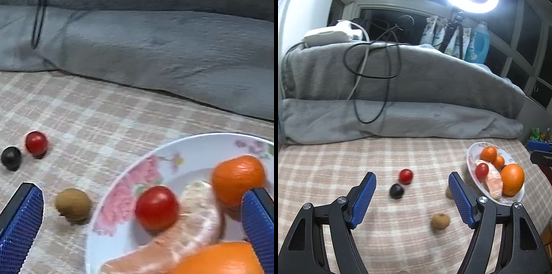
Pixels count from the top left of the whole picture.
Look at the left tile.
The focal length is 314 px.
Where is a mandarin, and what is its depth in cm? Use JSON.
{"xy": [238, 175], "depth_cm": 20.2}
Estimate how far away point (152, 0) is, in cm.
33.2
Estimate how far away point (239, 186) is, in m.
0.20
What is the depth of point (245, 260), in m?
0.15
